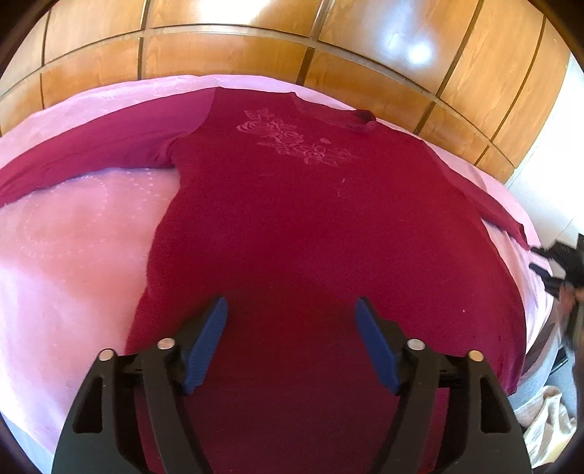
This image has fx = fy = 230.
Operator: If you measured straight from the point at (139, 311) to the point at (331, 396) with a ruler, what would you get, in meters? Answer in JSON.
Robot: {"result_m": 0.109}
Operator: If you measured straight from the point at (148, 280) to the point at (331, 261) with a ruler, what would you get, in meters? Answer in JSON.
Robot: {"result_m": 0.113}
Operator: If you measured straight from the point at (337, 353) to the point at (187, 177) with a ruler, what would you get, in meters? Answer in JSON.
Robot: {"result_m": 0.162}
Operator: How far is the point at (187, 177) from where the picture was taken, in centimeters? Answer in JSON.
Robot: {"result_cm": 15.8}
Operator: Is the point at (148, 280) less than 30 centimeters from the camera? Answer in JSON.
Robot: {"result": true}
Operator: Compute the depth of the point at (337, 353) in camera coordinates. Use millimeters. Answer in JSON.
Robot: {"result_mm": 108}
